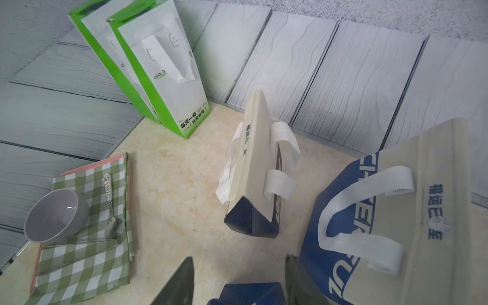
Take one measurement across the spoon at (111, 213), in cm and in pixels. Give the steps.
True size ≈ 13.1 cm
Endpoints: (111, 183), (112, 236)
Size in the image = sqrt((112 - 111)^2 + (236 - 183)^2) = 53 px
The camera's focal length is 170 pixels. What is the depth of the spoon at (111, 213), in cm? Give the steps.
Distance from the camera = focal length * true size / size in the image = 170 * 13.1 / 53 = 42.0 cm
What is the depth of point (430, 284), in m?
0.135
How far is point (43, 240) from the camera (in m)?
0.365
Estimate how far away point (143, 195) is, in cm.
44.4
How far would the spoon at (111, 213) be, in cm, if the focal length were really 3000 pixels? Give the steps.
Distance from the camera = focal length * true size / size in the image = 3000 * 13.1 / 53 = 741.5 cm
